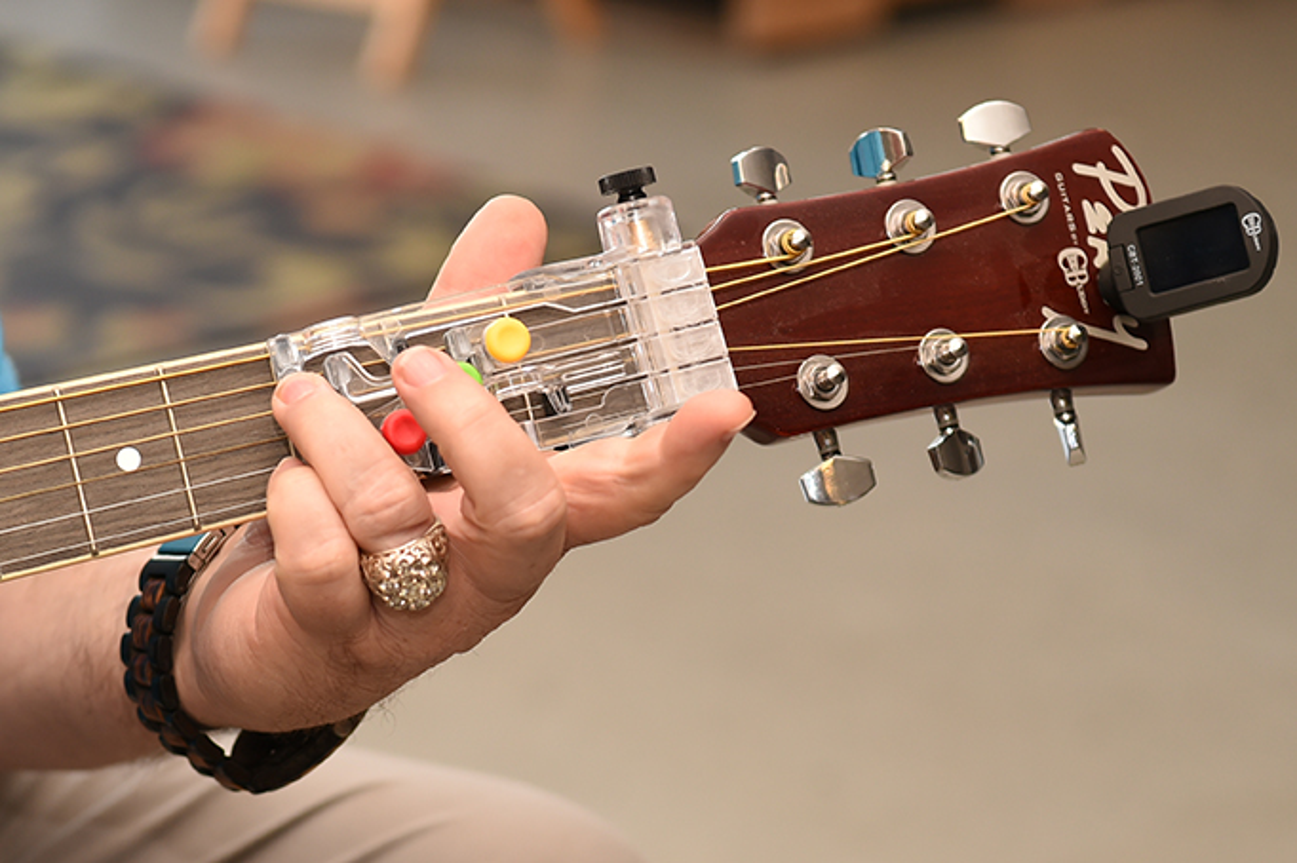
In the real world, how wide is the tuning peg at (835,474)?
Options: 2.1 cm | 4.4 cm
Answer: 2.1 cm
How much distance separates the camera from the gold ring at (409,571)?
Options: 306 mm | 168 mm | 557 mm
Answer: 557 mm
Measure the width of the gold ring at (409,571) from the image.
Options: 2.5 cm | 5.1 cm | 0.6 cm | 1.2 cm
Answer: 2.5 cm
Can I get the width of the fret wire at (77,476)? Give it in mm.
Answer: 2 mm
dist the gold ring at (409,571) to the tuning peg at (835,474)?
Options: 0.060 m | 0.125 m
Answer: 0.125 m
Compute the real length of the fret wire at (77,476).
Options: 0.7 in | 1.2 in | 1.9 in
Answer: 1.9 in
